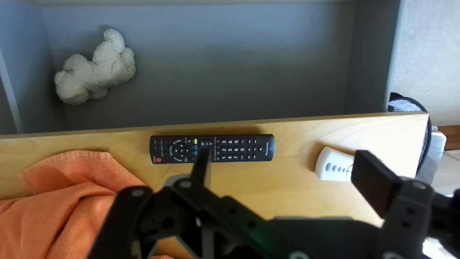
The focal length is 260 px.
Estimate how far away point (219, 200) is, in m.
0.10
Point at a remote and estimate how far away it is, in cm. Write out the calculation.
Location: (174, 149)
Edge pixels: (149, 149), (275, 148)
Size in the image = √((275 − 149)² + (149 − 148)²) = 126 px
Actual size ≈ 21.2 cm
Depth = focal length × actual size / size in the image = 260 × 21.2 / 126 = 43.7 cm
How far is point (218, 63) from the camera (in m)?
0.65
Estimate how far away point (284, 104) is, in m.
0.70
